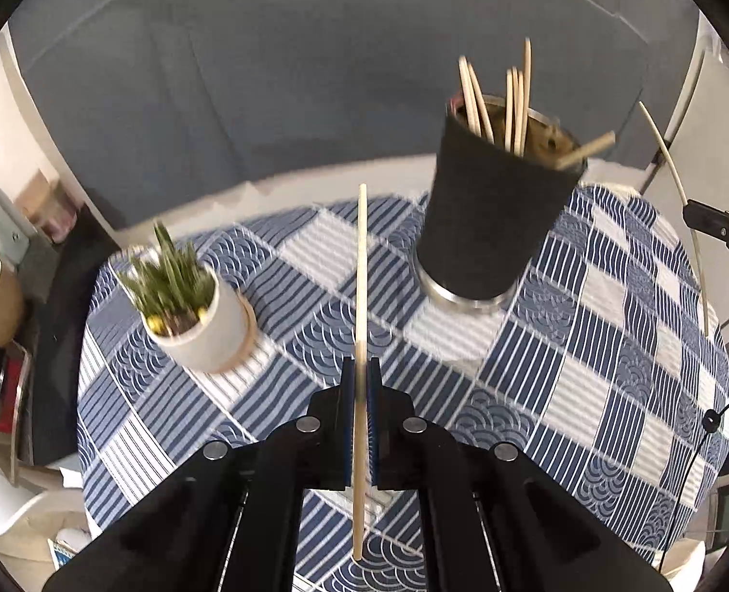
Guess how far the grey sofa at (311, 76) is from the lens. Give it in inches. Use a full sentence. The estimated depth of the grey sofa at (311, 76) from the camera is 9.8 inches.
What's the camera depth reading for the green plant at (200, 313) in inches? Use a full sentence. The distance between the lens and the green plant at (200, 313) is 7.2 inches.
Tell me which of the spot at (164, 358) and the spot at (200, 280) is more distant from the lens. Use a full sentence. Of the pair the spot at (164, 358) and the spot at (200, 280), the one farther out is the spot at (164, 358).
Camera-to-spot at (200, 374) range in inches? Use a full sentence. The camera is separated from the spot at (200, 374) by 9.1 inches.
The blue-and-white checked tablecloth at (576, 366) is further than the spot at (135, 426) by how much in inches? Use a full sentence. The range offset of the blue-and-white checked tablecloth at (576, 366) beyond the spot at (135, 426) is 1.5 inches.
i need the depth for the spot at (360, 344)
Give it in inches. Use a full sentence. The spot at (360, 344) has a depth from the camera of 5.0 inches.
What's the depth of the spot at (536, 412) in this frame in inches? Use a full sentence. The photo places the spot at (536, 412) at a depth of 8.5 inches.
